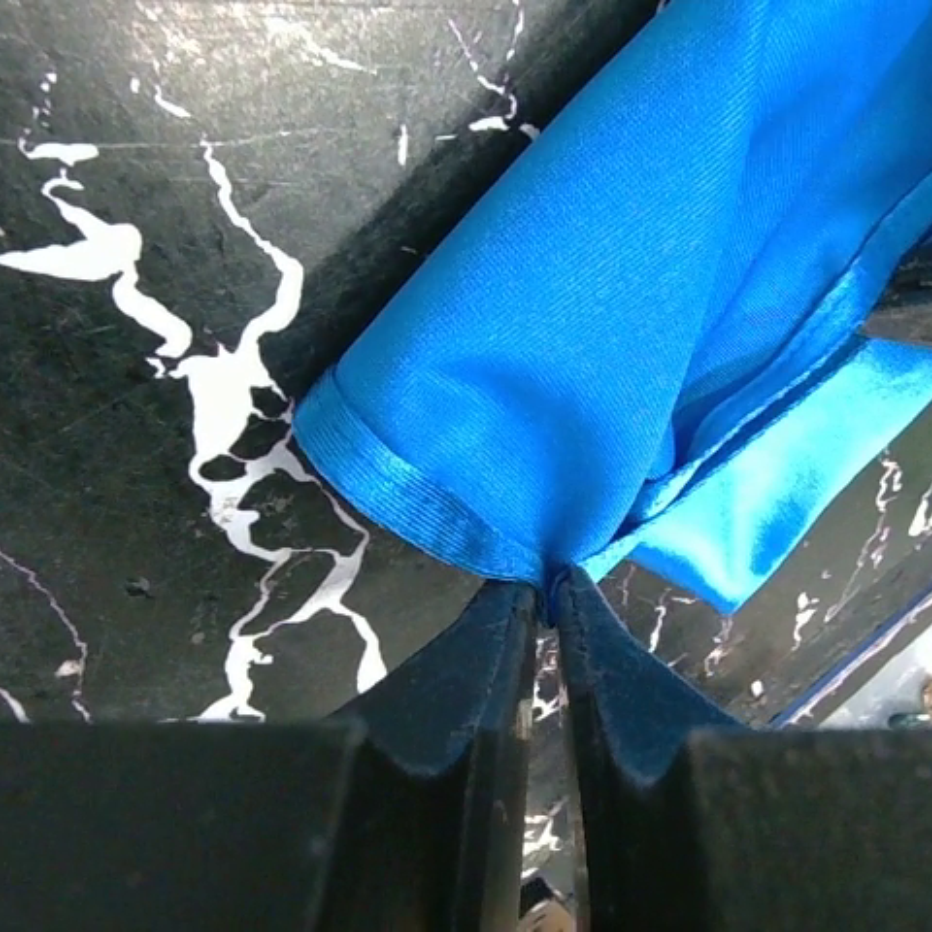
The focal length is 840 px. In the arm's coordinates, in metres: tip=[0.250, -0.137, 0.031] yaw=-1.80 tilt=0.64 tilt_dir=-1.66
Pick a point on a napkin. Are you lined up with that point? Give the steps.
Napkin: at (585, 292)
Going straight down, the gripper lands at: (486, 512)
Gap right in the image ≈ 0.013 m
Gap up in the image ≈ 0.050 m
Image right, in the arm's axes = (cos(yaw), sin(yaw)) = (cos(-1.80), sin(-1.80)) = (-0.227, -0.974)
Image up, in the arm's axes = (-sin(yaw), cos(yaw)) = (0.974, -0.227)
Move = gap right × image right + gap up × image up = 0.013 × (-0.227, -0.974) + 0.050 × (0.974, -0.227) = (0.046, -0.024) m
Target = tip + move = (0.250, -0.137) + (0.046, -0.024) = (0.296, -0.161) m
Distance to move = √(0.046² + (-0.024)²) = 0.052 m
Lined up (within 0.02 m)? 0.052 ≥ 0.02, so no
